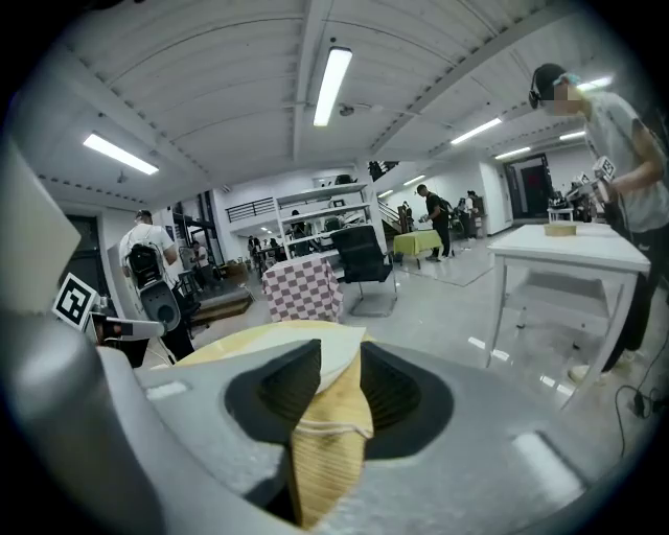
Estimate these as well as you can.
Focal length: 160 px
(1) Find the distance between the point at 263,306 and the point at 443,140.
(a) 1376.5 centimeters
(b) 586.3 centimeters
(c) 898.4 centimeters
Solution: (b) 586.3 centimeters
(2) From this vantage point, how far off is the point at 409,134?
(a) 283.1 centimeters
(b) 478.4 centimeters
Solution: (a) 283.1 centimeters
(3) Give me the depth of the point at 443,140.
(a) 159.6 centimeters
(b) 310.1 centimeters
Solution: (b) 310.1 centimeters
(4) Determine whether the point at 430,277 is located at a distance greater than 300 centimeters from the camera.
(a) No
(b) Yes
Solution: (a) No
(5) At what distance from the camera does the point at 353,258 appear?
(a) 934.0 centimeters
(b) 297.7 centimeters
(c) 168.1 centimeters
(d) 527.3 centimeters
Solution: (c) 168.1 centimeters
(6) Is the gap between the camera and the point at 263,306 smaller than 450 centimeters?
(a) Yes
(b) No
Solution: (a) Yes
